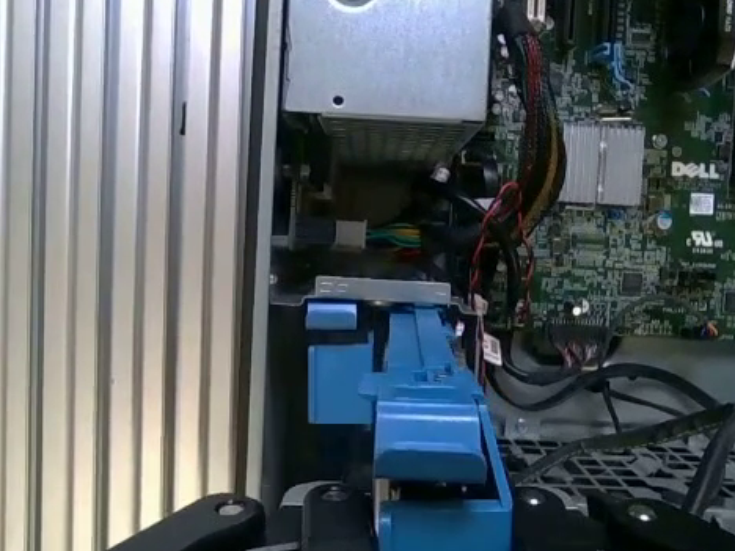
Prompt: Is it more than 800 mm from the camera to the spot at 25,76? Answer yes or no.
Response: no

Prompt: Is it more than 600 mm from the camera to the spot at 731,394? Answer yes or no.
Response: no

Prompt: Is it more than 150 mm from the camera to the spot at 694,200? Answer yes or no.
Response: yes

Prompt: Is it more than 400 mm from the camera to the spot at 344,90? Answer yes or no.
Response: no

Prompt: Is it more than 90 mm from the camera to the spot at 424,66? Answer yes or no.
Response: yes

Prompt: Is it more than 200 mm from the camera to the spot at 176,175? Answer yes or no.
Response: yes

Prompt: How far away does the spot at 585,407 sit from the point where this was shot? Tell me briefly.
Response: 354 mm, roughly.

